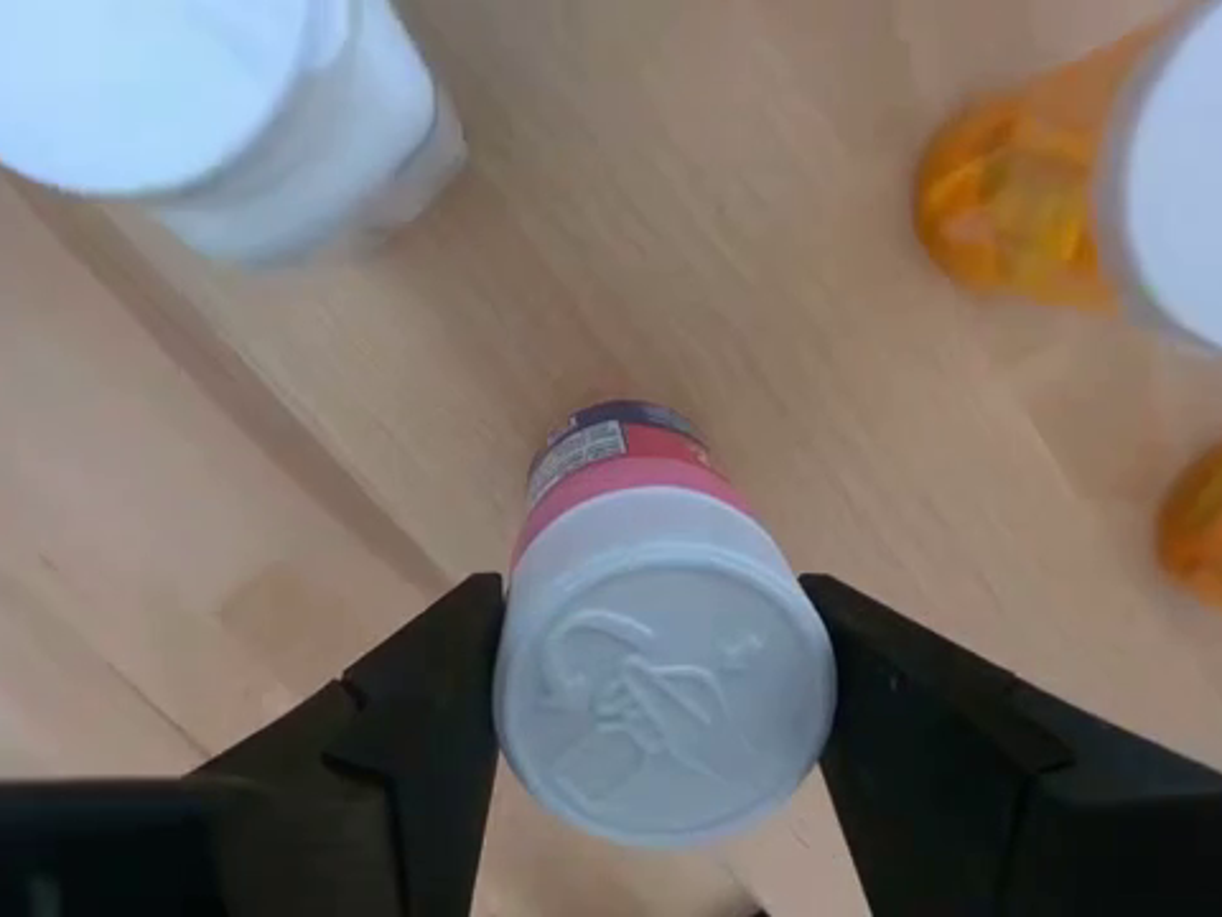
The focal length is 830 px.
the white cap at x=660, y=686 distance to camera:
8.8 centimeters
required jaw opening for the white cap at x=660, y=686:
3.6 centimeters
